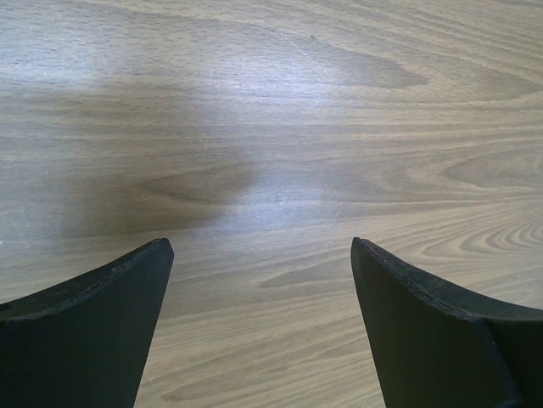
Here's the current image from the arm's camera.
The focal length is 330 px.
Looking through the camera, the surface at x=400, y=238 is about 25.5cm away.
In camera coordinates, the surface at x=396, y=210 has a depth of 24.5cm.
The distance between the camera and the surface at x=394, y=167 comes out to 23.2cm.
